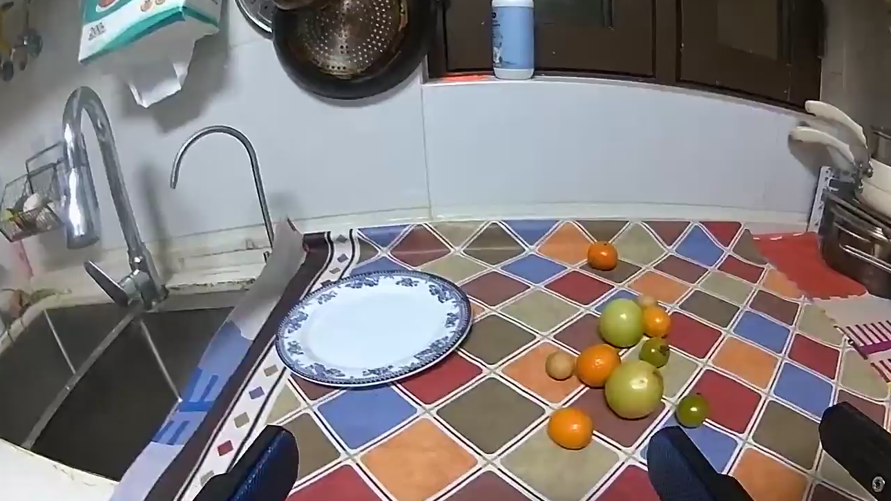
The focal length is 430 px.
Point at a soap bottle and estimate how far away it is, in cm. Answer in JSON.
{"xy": [514, 23], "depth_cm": 48.8}
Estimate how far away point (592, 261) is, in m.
0.56
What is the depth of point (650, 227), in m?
0.61
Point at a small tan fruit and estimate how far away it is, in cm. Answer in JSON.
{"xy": [560, 366], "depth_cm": 37.9}
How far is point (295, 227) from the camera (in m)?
0.63
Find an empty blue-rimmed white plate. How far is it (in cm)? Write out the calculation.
Location: (311, 347)
Opposite edges: (276, 347), (470, 306)
Span in the image = √((470 − 276)² + (347 − 306)²) = 198 px
Real span ≈ 21.9 cm
Distance = focal length × real span / span in the image = 430 × 21.9 / 198 = 47.6 cm
